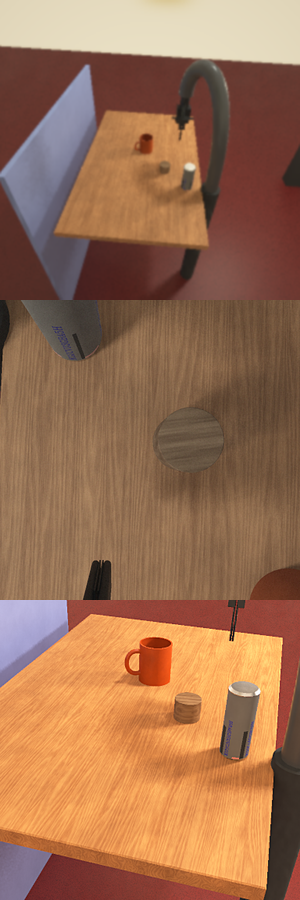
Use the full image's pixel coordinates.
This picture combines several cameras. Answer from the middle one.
In the pointing direction, the distance still to close between the jaws and the cylinder near 188,440 is 0.106 metres.
The off-center distance of the cylinder near 188,440 from the gripper centerline is 0.065 metres to the right.
